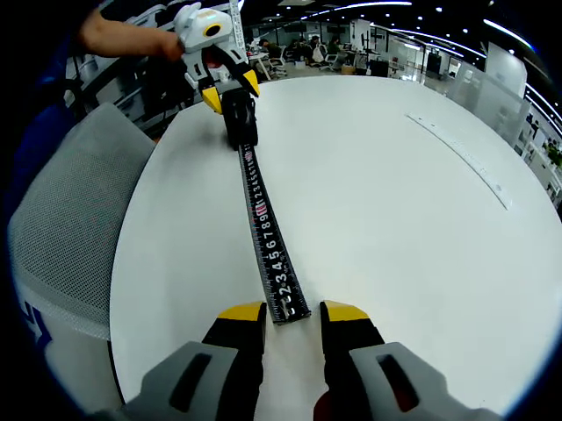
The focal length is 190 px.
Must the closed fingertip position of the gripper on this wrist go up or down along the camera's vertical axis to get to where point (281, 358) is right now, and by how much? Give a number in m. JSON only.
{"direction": "down", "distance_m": 0.043}

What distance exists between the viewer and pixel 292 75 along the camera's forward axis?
3653 mm

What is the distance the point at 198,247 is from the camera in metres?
0.171

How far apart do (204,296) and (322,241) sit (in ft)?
0.382

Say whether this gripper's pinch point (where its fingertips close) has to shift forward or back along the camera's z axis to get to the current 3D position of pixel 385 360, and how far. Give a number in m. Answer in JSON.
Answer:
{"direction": "back", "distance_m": 0.079}

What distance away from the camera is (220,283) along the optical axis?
148mm

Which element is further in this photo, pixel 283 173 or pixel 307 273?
pixel 283 173

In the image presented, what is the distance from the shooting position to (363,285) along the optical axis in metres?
0.135

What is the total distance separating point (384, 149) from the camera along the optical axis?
0.786 feet

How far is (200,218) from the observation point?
0.194 m

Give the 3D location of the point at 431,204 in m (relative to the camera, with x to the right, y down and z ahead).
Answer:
(0.171, -0.013, 0.172)

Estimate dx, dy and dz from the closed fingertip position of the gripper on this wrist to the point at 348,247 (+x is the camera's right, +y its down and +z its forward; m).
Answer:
(0.050, -0.034, 0.031)

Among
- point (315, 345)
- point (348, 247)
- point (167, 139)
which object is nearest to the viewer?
point (315, 345)

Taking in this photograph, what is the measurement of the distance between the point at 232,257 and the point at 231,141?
0.180 meters

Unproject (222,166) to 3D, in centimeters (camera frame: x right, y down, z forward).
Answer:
(-9.2, -7.1, 24.8)

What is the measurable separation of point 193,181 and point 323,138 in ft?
0.665

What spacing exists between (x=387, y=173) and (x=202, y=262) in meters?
0.236

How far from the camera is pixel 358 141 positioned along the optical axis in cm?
25.4

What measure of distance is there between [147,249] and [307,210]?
19.3 cm

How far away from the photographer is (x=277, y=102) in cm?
39.4

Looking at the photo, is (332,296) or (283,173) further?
(283,173)

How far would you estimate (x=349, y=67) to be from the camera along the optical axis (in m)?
3.440

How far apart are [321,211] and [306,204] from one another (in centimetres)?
1.7

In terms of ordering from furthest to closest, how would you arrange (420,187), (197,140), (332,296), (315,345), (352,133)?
(197,140), (352,133), (420,187), (332,296), (315,345)

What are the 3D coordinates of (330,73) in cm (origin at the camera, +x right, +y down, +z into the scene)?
(112.6, -369.2, 369.5)

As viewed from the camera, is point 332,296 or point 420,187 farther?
point 420,187

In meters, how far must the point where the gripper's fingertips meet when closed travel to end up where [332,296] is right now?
0.032
